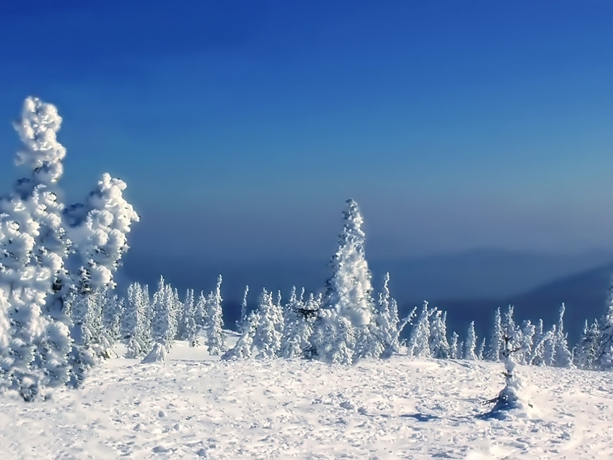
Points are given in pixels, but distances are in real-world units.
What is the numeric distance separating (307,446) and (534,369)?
25.0m

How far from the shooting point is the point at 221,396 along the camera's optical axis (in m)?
24.8

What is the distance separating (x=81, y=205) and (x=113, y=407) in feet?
23.8

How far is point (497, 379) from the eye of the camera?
34.2m

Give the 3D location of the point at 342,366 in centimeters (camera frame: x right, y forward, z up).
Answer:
(195, 3488, -759)

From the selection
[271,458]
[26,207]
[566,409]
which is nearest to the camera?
[271,458]

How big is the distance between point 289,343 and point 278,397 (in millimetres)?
43608

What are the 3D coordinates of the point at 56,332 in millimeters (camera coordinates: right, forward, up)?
(-9022, 22135, -3679)

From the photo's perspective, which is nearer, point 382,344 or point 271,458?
point 271,458

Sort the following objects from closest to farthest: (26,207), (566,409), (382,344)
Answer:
(26,207) < (566,409) < (382,344)

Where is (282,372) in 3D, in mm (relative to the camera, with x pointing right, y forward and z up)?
(-1192, 30605, -6955)

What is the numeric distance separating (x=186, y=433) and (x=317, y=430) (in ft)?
14.5

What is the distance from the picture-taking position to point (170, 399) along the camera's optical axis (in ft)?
76.4

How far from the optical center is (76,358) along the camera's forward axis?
76.1 ft

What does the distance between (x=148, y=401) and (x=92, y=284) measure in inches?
186

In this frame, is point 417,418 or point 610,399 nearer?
point 417,418

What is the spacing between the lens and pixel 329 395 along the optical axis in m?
26.7

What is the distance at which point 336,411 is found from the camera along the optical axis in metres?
23.9

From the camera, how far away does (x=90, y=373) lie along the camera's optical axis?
26303 mm

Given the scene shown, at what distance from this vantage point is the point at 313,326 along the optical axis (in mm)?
41772

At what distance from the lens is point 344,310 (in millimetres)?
40157

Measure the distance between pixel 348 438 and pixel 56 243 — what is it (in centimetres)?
1227

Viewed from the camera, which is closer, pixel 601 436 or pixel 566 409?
pixel 601 436
